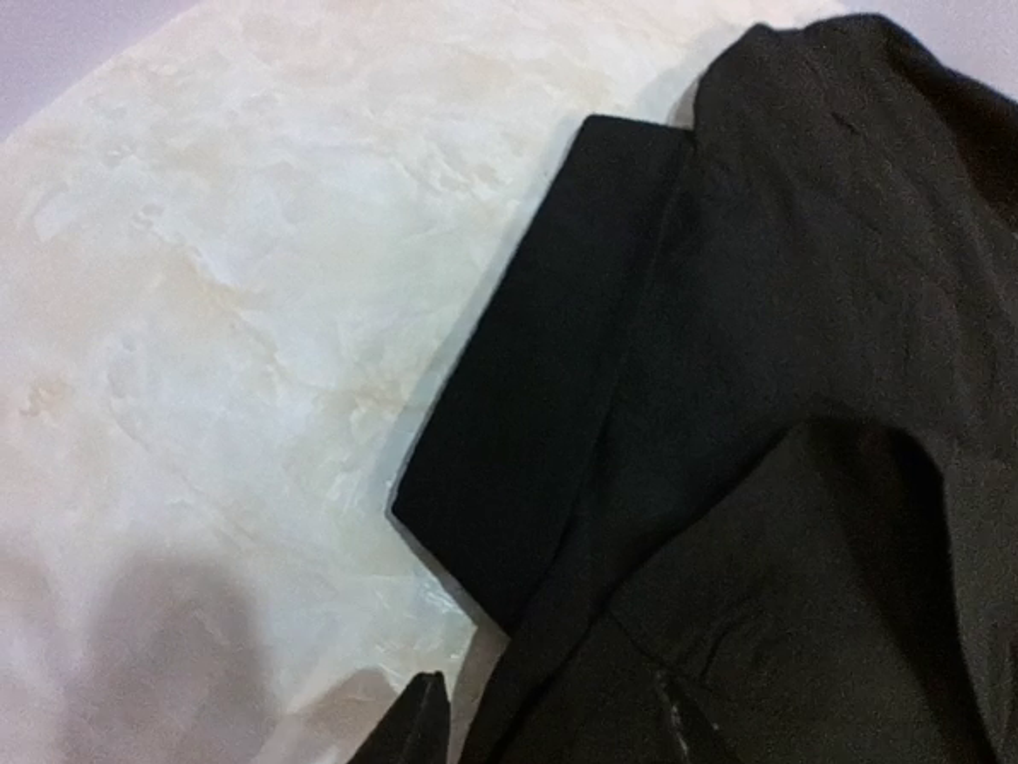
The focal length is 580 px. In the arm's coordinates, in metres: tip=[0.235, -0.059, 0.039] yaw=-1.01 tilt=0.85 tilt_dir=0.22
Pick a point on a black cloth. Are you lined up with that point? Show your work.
Black cloth: pixel (754, 453)
Where the gripper would land, going straight down: (501, 683)
Error right in the image ~ 0.074 m
Error up in the image ~ 0.059 m
Image right, in the arm's axes = (cos(yaw), sin(yaw)) = (cos(-1.01), sin(-1.01)) = (0.532, -0.847)
Image up, in the arm's axes = (-sin(yaw), cos(yaw)) = (0.847, 0.532)
Move = error right * image right + error up * image up = 0.074 * (0.532, -0.847) + 0.059 * (0.847, 0.532) = (0.089, -0.031) m
Goal = tip + move = (0.235, -0.059) + (0.089, -0.031) = (0.324, -0.090) m
Length of the move = sqrt(0.089**2 + (-0.031)**2) = 0.094 m
Lined up (within 0.02 m)? 0.094 >= 0.02, so no
